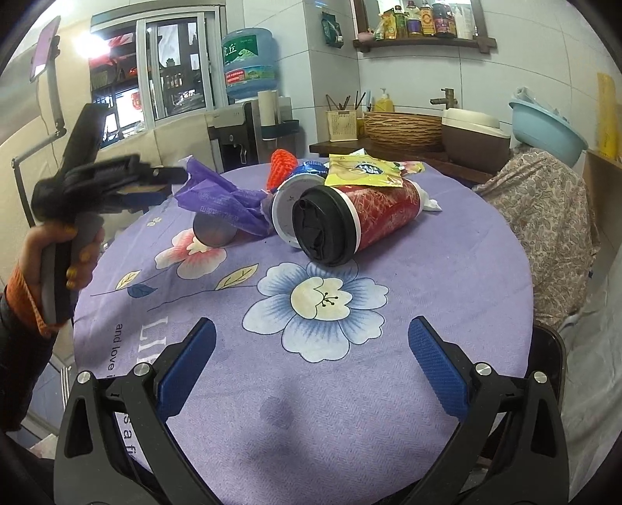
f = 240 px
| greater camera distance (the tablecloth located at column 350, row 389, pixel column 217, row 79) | pixel column 217, row 79 |
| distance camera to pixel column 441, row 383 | 7 cm |
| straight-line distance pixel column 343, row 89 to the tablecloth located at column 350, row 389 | 132 cm |
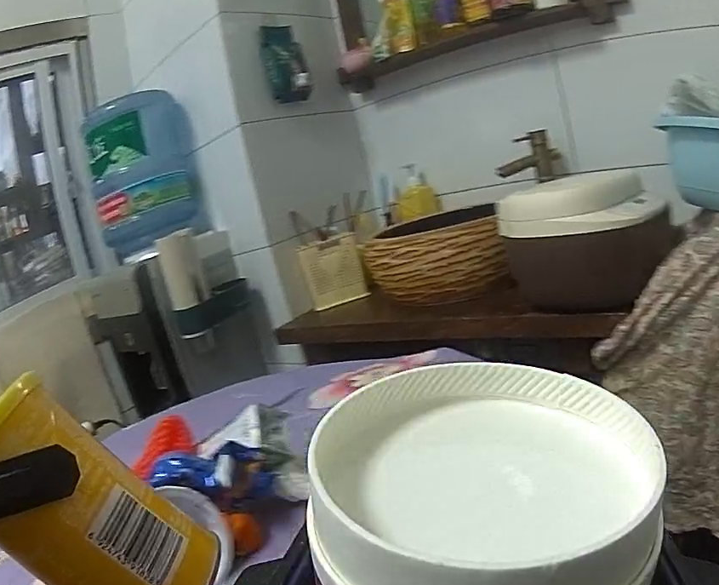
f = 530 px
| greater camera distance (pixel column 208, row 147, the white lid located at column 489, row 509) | pixel column 208, row 147 |
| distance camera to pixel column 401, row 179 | 135 cm |
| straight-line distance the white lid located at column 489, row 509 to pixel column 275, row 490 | 40 cm |
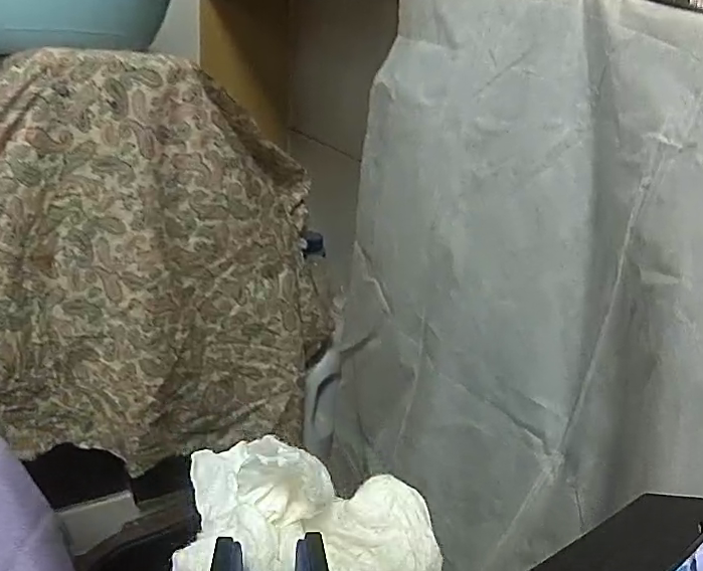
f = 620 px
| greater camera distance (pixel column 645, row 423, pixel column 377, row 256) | pixel column 377, row 256 |
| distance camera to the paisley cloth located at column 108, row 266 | 68 cm |
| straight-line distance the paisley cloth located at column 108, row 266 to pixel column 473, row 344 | 43 cm |
